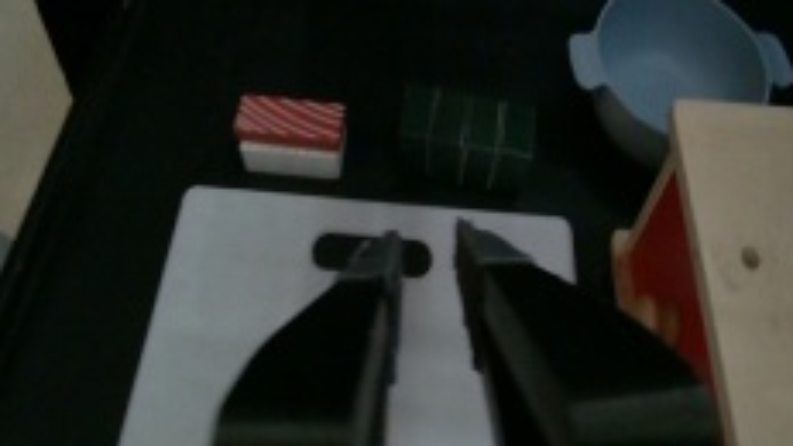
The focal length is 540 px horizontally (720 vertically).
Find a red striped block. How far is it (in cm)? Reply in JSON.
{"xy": [296, 121], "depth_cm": 37.3}
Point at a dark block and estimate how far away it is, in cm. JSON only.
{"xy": [478, 121], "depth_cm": 36.5}
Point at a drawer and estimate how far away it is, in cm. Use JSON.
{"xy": [770, 265], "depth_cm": 23.7}
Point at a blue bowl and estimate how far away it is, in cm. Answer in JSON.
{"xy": [691, 53], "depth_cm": 40.1}
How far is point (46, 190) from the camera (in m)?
0.38
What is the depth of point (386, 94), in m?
0.43
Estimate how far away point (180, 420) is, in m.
0.31
